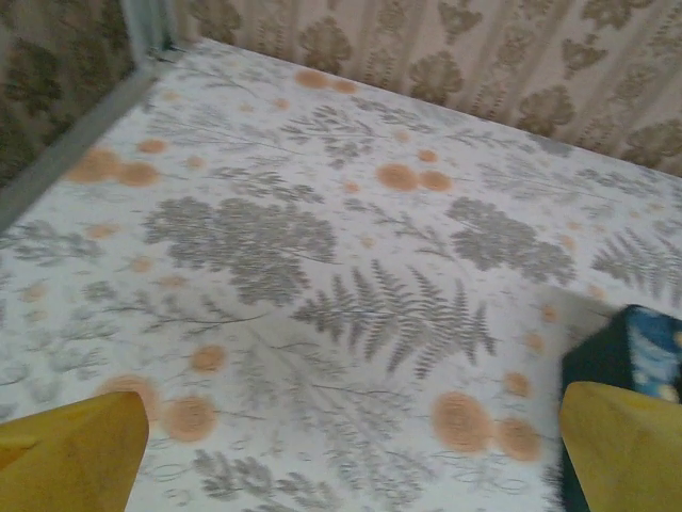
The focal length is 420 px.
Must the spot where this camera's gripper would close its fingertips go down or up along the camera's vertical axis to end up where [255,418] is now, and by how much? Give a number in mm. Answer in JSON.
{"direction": "down", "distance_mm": 67}

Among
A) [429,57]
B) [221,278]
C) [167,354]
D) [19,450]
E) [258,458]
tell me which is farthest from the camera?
[429,57]

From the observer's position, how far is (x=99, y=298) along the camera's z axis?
290mm

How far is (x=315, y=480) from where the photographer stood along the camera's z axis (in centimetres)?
24.5

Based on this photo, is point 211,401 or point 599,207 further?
point 599,207

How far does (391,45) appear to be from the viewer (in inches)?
19.37

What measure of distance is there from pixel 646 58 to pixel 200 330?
0.52m

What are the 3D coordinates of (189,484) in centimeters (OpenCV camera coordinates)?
(-8.8, 12.9, 23.2)

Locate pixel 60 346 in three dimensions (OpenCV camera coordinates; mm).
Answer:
(-184, 58, 265)

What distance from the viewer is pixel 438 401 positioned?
288 millimetres

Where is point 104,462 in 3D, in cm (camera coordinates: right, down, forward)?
(-4.7, 4.0, 8.0)

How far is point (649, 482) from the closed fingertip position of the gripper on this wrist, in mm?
55

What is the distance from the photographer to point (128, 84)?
1.617ft

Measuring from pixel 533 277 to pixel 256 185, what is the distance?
26.5cm

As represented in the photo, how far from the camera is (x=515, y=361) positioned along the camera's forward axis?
31.7 cm

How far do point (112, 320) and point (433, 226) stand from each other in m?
0.27

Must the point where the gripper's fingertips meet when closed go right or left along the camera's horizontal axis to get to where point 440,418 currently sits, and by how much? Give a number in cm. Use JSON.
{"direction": "right", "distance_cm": 6.3}

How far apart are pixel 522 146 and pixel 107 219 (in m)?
0.45

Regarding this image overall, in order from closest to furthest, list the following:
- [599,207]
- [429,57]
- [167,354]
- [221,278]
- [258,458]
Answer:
1. [258,458]
2. [167,354]
3. [221,278]
4. [599,207]
5. [429,57]

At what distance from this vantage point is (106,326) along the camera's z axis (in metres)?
0.28

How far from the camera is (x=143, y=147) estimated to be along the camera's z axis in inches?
15.16

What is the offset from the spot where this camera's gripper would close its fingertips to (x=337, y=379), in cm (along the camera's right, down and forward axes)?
(-0.7, 5.0, 19.1)

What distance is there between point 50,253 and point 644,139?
63.7cm

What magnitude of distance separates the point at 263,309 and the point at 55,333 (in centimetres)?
13.5

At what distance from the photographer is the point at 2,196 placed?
1.212 ft

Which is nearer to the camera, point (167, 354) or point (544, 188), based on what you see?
point (167, 354)

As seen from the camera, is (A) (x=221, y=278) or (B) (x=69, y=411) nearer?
(B) (x=69, y=411)
